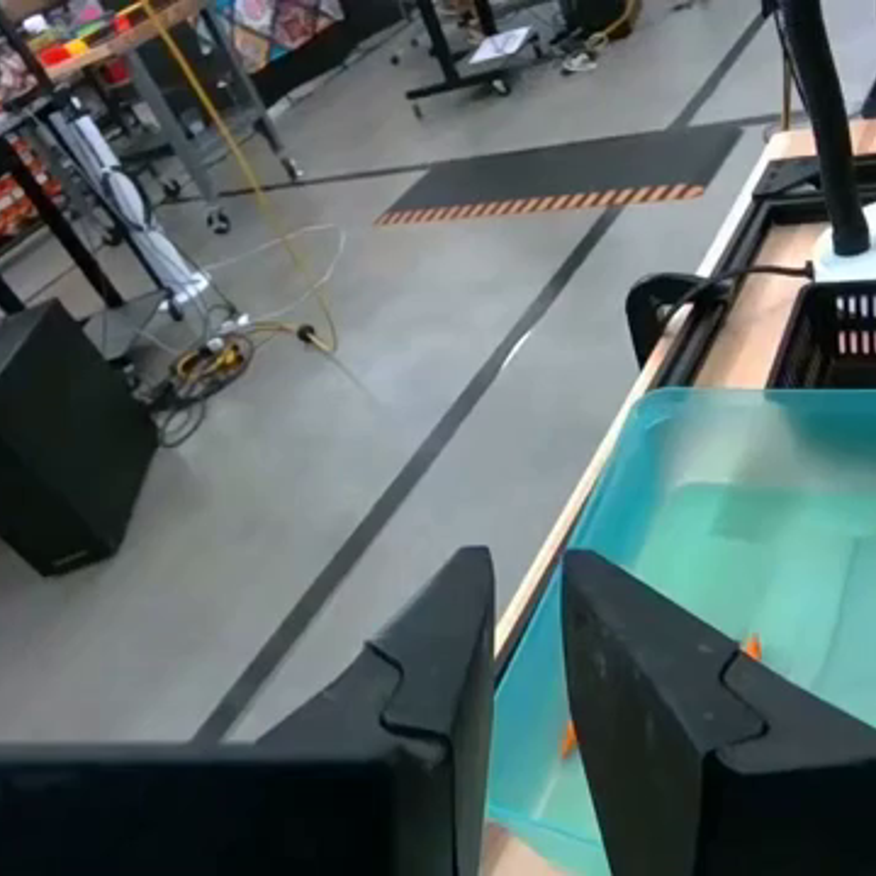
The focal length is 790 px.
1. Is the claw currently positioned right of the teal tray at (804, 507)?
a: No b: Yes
a
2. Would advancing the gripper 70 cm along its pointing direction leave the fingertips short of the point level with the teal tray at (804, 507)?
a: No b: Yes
a
